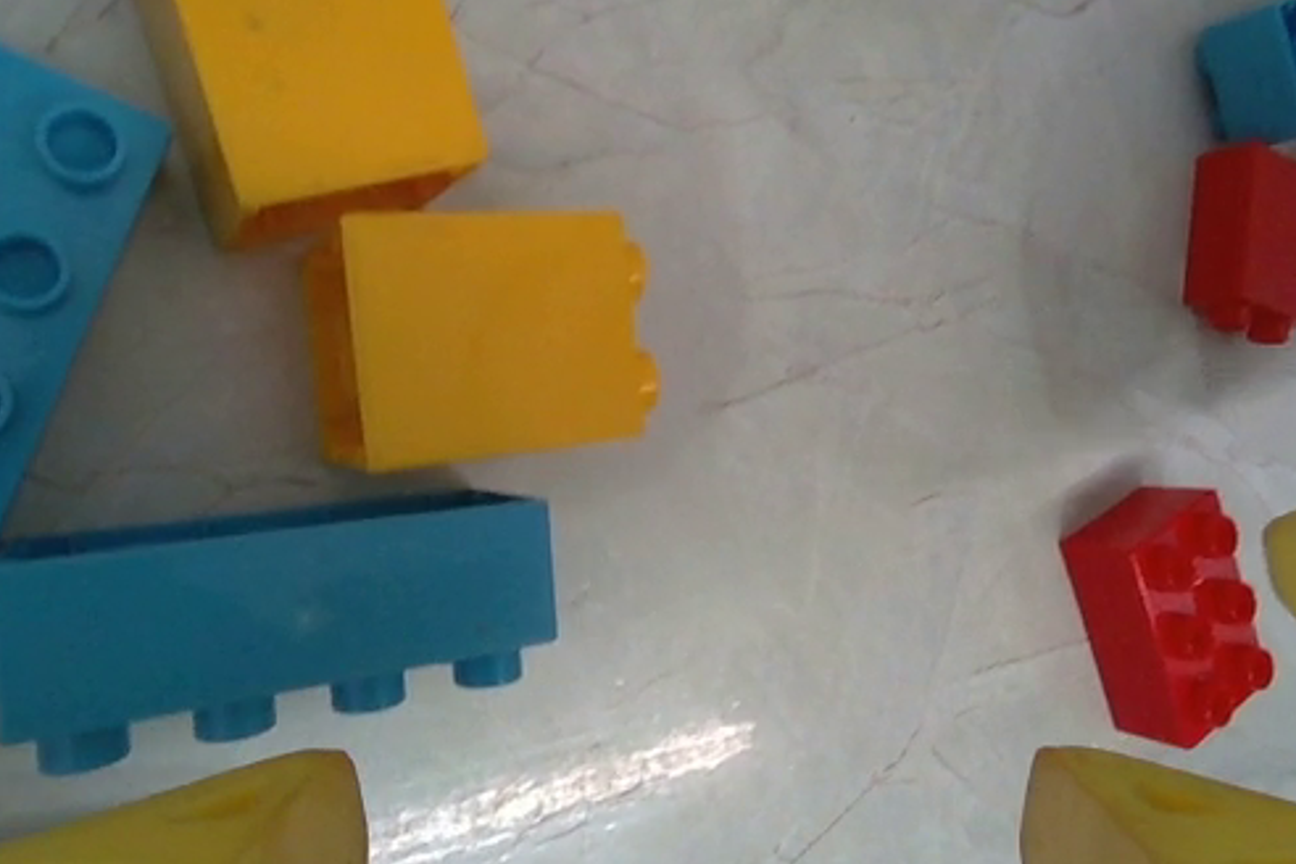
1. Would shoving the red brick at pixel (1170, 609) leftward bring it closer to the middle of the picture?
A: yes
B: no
A
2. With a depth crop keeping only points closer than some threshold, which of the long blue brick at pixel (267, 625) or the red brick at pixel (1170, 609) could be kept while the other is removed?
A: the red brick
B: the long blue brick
B
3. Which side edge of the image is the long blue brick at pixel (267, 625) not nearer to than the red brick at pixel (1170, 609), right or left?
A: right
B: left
A
